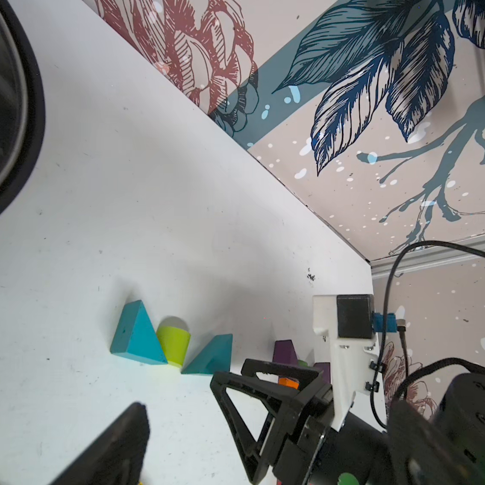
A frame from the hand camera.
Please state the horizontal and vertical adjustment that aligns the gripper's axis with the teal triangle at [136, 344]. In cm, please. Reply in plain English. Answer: The sideways and vertical offset from the gripper's axis to the teal triangle at [136, 344] is 10.5 centimeters left and 8.0 centimeters down.
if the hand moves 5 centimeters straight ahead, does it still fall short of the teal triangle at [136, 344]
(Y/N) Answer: Y.
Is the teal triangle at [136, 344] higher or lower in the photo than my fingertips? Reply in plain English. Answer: In the photo, the teal triangle at [136, 344] appears higher than the fingertips.
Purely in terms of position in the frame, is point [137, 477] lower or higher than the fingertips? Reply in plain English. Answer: In the frame, point [137, 477] appears lower than the fingertips.
